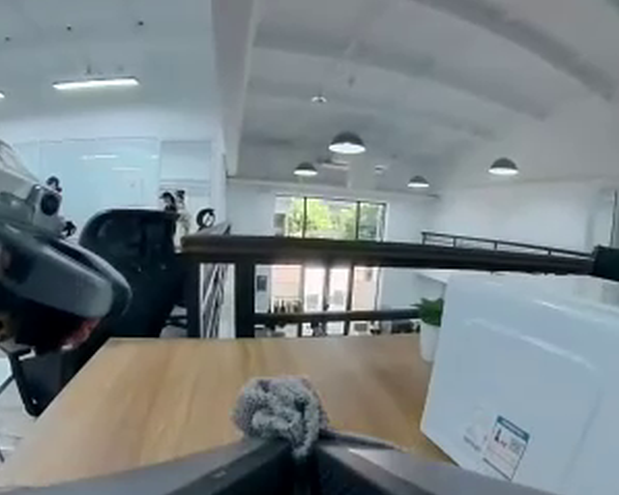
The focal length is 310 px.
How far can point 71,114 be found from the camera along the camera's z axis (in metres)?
4.492

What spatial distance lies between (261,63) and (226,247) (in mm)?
4449

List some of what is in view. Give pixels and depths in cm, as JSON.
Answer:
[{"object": "grey cloth", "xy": [280, 415], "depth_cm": 10.1}]

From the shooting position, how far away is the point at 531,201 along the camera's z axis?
535.9 cm

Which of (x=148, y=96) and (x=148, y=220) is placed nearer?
(x=148, y=220)

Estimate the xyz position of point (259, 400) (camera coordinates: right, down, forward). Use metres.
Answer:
(-0.019, 0.057, 0.107)

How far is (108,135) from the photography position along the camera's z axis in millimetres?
4911

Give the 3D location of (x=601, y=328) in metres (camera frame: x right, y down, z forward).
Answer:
(0.258, 0.064, 0.210)

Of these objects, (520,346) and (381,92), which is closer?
(520,346)

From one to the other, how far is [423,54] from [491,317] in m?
4.721

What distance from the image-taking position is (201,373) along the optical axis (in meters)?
0.595

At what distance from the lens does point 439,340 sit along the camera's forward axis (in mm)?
405

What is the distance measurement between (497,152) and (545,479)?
6.925 m

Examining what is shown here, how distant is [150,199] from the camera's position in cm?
538.1

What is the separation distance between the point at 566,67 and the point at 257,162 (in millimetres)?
5718

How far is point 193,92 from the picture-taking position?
470.7cm

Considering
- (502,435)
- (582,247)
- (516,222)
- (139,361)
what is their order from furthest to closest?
1. (516,222)
2. (582,247)
3. (139,361)
4. (502,435)

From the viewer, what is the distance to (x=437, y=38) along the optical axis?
3542 mm
